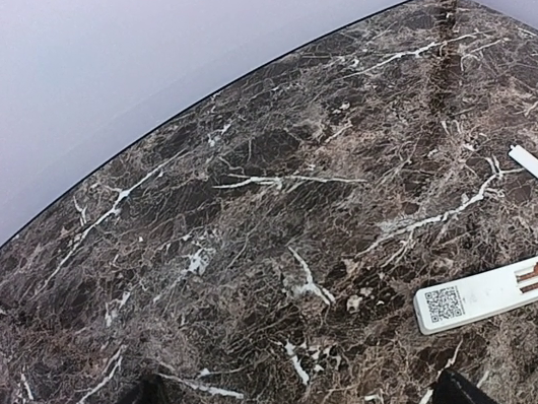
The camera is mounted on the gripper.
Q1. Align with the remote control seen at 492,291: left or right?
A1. Right, that's it.

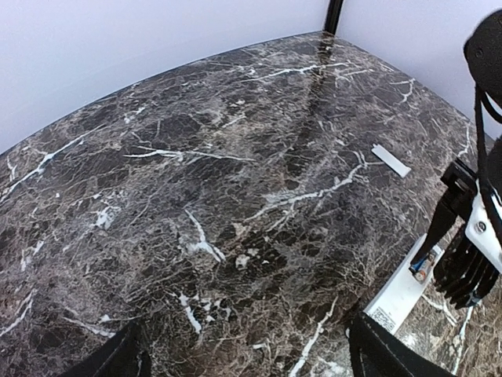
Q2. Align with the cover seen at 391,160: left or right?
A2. Right, that's it.

